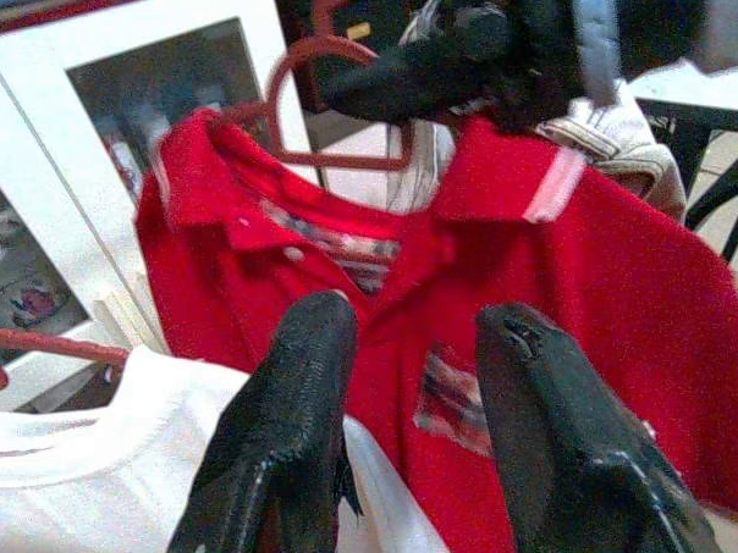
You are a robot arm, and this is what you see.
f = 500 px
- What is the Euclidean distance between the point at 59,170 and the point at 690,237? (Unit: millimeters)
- Around 673 millimeters, point to point.
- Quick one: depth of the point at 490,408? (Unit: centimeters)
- Around 9.1 centimeters.
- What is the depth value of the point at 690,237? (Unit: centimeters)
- Depth: 21.2 centimeters.
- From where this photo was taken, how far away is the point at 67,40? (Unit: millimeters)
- Depth: 568 millimeters.
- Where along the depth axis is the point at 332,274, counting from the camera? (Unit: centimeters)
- The camera is 29.8 centimeters from the point at 332,274.
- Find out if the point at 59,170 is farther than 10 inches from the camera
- yes
